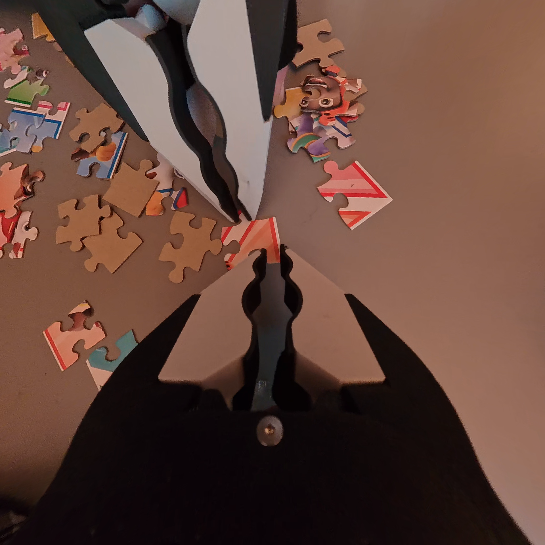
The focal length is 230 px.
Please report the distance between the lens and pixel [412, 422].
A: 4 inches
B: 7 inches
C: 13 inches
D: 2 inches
D

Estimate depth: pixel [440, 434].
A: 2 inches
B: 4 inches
A

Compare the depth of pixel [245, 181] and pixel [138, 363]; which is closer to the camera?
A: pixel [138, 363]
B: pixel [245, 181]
A

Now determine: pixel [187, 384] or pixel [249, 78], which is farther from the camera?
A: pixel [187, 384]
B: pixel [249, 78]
B

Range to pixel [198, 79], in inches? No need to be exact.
4 inches.

